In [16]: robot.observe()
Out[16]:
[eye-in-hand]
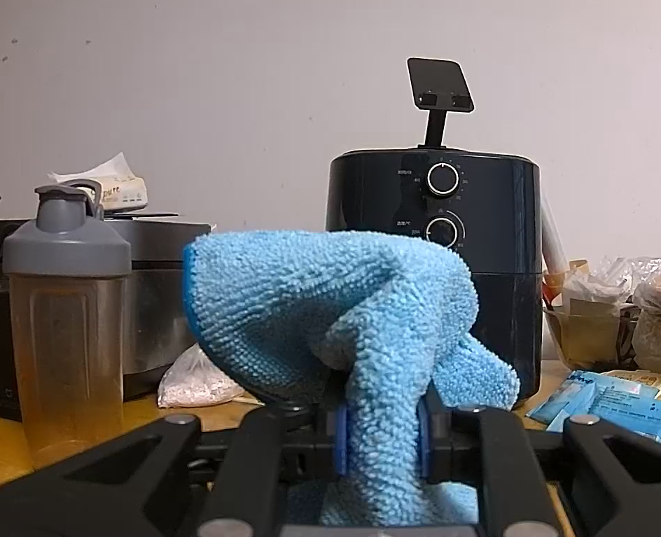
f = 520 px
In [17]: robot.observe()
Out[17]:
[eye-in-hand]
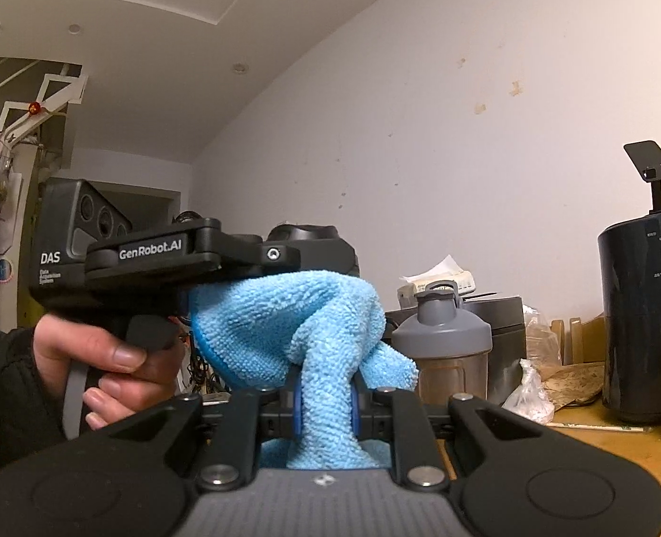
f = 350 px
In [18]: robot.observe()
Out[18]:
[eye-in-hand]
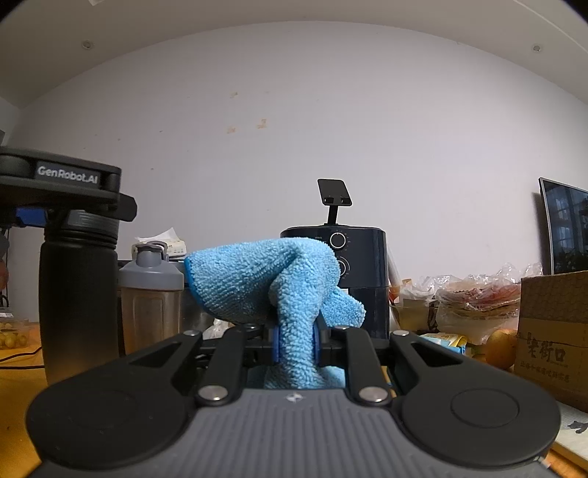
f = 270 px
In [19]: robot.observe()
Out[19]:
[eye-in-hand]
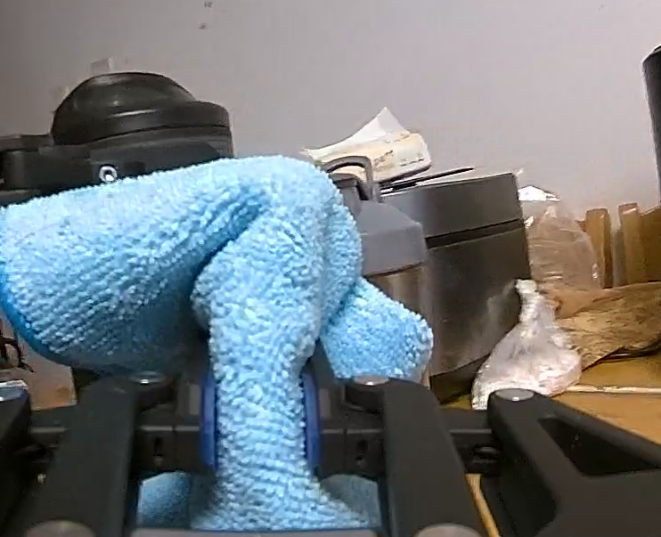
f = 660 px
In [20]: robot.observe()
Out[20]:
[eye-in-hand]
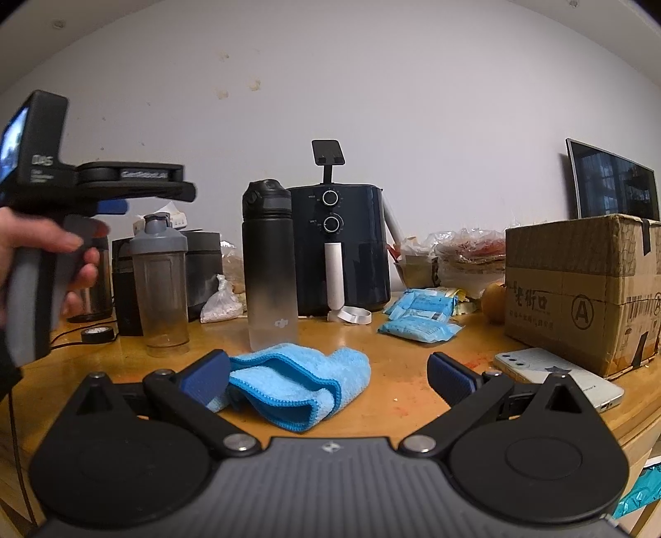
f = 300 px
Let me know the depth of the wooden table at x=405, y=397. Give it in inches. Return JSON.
{"answer_in": 10.5}
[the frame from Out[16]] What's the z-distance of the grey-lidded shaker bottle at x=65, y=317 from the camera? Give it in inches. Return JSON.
{"answer_in": 11.8}
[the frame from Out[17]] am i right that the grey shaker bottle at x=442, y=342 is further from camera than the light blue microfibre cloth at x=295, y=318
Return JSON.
{"answer": true}
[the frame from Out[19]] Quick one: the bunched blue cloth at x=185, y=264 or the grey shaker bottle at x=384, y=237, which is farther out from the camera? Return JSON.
{"answer": "grey shaker bottle"}
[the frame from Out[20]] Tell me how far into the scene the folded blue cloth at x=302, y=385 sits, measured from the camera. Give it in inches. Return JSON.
{"answer_in": 9.4}
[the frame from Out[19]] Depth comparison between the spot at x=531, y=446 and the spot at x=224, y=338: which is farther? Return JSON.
{"answer": "spot at x=224, y=338"}
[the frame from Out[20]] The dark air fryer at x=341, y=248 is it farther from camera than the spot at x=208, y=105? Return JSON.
{"answer": false}
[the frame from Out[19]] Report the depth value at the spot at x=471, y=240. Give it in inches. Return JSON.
{"answer_in": 23.5}
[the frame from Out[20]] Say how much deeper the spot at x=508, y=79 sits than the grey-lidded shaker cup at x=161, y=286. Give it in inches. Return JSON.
{"answer_in": 25.2}
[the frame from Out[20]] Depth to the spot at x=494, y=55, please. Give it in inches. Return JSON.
{"answer_in": 40.2}
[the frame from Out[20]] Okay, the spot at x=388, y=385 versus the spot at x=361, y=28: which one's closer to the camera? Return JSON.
{"answer": "spot at x=388, y=385"}
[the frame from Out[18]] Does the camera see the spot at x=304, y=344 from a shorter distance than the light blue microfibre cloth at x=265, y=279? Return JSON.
{"answer": true}
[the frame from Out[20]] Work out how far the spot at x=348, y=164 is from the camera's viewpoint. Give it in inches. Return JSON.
{"answer_in": 42.1}
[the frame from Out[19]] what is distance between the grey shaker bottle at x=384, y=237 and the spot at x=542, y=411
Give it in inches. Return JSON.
{"answer_in": 10.2}
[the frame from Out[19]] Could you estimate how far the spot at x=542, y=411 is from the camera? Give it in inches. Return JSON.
{"answer_in": 3.6}
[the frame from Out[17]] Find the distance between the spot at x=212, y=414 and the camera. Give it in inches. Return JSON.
{"answer_in": 3.3}
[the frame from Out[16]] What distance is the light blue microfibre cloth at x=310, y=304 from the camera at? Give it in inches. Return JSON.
{"answer_in": 4.9}
